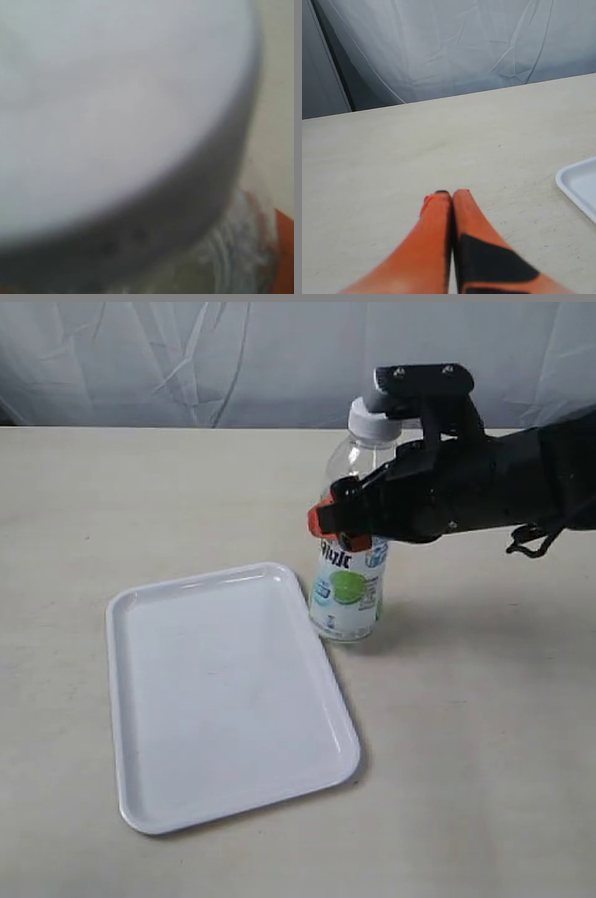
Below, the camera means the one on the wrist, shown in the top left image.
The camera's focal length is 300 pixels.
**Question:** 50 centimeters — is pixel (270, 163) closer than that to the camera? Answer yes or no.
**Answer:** Yes.

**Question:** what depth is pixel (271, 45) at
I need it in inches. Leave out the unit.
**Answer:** 11.4

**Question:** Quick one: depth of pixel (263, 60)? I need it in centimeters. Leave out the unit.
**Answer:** 28.5

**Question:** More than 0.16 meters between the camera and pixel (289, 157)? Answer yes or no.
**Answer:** Yes.

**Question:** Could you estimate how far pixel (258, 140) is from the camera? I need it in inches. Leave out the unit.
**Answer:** 10.0

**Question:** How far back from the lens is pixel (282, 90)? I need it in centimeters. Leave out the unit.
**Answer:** 26.6

